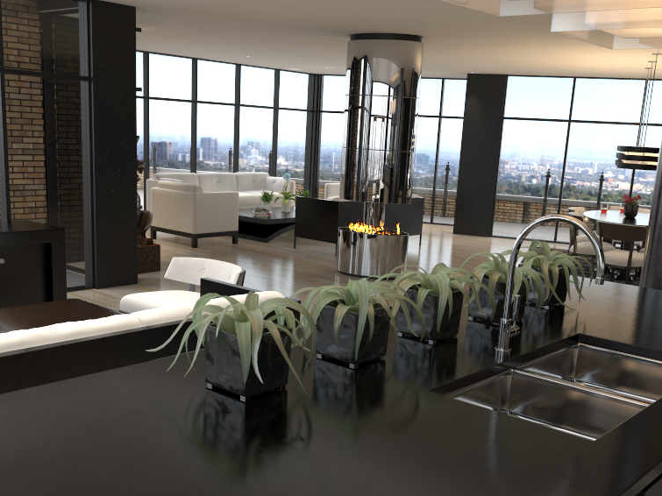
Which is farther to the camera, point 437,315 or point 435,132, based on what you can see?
point 435,132

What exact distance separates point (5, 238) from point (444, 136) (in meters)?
10.2

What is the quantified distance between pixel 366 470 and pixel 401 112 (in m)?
7.69

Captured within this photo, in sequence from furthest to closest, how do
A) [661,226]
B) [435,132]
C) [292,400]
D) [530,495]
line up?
[435,132] → [661,226] → [292,400] → [530,495]

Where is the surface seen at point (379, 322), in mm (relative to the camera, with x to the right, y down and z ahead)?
(130, 200, 2078)

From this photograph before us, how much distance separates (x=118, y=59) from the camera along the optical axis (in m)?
7.66

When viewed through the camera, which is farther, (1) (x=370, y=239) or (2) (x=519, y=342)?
(1) (x=370, y=239)

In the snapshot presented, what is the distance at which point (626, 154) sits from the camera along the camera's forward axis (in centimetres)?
927

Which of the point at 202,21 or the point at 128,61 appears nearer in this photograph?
the point at 128,61

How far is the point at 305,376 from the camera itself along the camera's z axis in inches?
76.0

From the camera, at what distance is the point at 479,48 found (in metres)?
9.71

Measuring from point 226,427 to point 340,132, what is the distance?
1438 cm

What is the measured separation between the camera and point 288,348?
1819 mm

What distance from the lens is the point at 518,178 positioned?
13483mm

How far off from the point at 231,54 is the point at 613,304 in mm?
10249

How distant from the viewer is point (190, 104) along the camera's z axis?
13.5 m

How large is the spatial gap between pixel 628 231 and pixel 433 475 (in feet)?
26.9

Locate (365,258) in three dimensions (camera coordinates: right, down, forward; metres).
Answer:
(0.40, 0.13, 9.09)

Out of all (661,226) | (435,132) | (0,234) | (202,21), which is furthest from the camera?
(435,132)

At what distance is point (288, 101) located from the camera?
15206mm

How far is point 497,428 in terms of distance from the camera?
1.64m

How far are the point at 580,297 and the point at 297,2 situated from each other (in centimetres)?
463

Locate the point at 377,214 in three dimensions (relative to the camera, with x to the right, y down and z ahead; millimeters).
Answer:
(546, -390, 9170)
